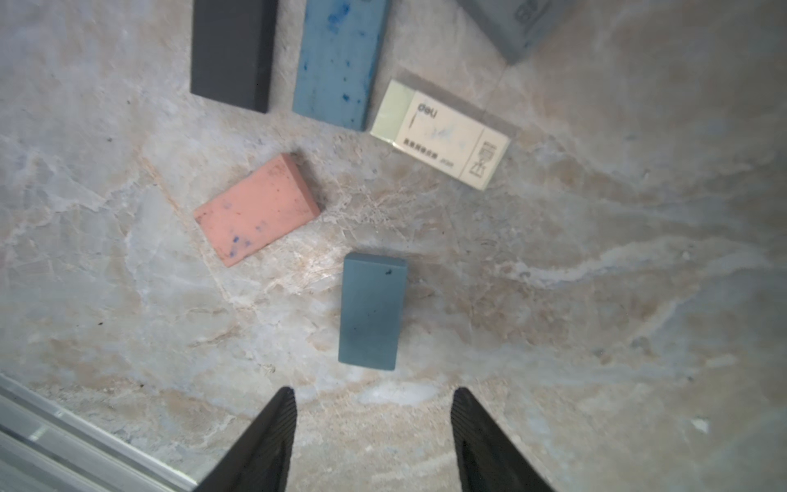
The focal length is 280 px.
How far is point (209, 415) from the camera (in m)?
0.148
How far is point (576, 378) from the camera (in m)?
0.119
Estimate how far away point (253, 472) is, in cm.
6.4
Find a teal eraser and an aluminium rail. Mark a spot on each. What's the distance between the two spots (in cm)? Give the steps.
Teal eraser: pixel (370, 310), depth ≈ 11.1 cm
Aluminium rail: pixel (64, 429), depth ≈ 16.5 cm
Offset in the image plane ≈ 20.0 cm
Depth offset = 16.5 - 11.1 = 5.4 cm
Straight-line distance = √(offset in the image plane² + depth offset²) = √(20.0² + 5.4²) = 20.7 cm
